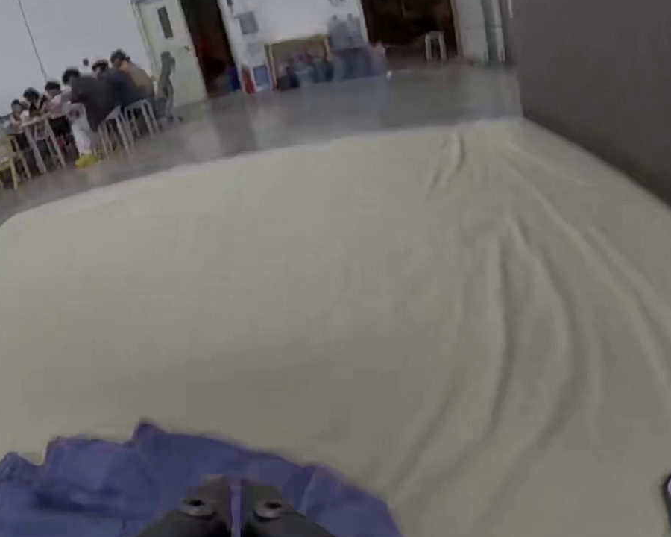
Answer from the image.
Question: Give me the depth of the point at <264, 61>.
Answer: 20.1 ft

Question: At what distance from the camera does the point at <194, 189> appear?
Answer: 3.8 ft

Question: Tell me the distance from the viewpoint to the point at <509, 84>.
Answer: 14.9 ft

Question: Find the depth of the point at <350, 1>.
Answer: 19.4 ft

